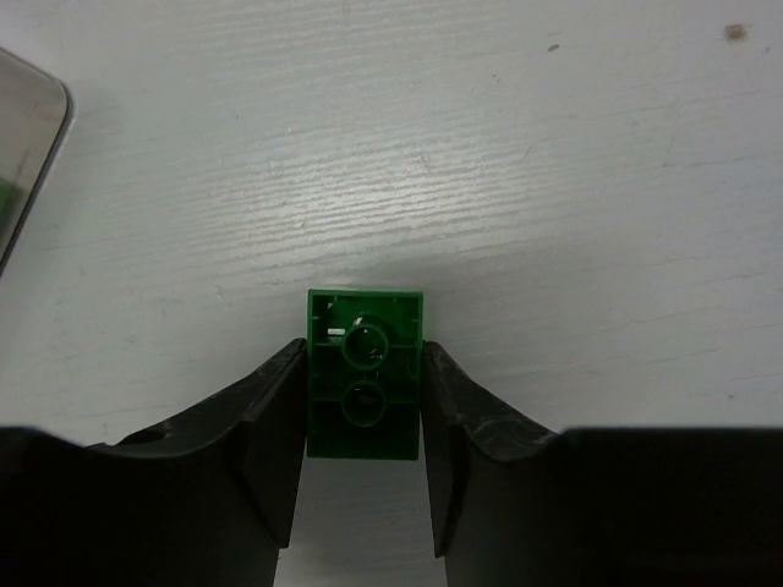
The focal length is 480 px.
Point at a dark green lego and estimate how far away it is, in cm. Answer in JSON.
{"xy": [362, 333], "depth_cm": 13.5}
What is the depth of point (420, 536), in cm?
15.9
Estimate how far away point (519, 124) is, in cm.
14.9
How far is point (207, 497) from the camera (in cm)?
6.1
